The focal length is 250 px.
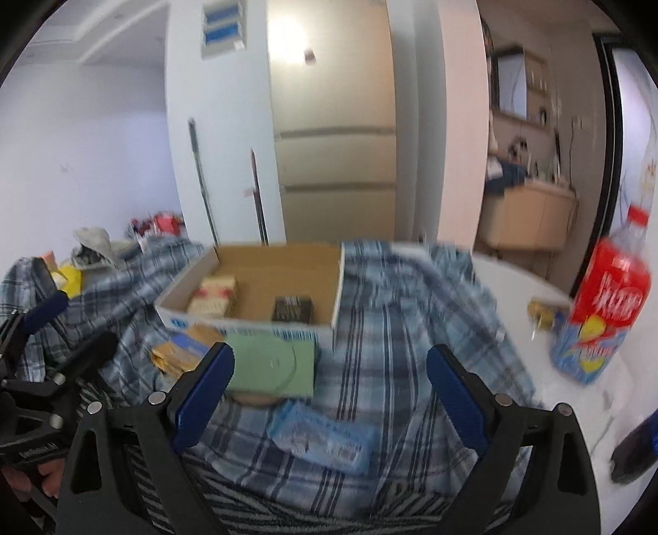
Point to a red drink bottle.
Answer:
[604, 304]

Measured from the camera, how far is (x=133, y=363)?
238 millimetres

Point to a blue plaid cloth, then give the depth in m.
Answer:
(411, 312), 0.318 m

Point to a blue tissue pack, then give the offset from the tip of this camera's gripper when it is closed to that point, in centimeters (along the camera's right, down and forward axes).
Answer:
(324, 440), offset (-0.4, 8.7, 3.0)

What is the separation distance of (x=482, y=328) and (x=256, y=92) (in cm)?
167.3

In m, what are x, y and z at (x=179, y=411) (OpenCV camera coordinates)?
(-0.047, 0.044, 0.062)

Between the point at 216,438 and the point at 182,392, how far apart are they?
0.520ft

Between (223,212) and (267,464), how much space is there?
1.775 meters

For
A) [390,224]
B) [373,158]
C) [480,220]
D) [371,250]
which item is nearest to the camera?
[371,250]

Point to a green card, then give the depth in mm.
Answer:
(271, 361), 232 mm

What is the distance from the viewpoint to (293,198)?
1.098 meters

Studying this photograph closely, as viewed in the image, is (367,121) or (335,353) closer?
(335,353)

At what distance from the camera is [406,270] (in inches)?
14.04

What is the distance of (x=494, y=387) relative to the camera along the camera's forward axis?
180mm

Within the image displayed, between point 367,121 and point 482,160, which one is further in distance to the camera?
point 482,160

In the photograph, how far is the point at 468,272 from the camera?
36.9 cm

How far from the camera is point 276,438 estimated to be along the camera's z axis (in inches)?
6.60

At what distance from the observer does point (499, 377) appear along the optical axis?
18.5 cm

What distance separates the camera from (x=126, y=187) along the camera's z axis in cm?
214.7

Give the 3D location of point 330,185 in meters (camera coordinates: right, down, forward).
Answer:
(0.010, -0.390, 1.059)

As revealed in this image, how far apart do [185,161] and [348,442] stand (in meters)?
1.914

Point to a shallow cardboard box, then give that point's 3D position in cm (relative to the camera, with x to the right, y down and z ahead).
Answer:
(180,294), at (-22.3, 3.0, 33.6)
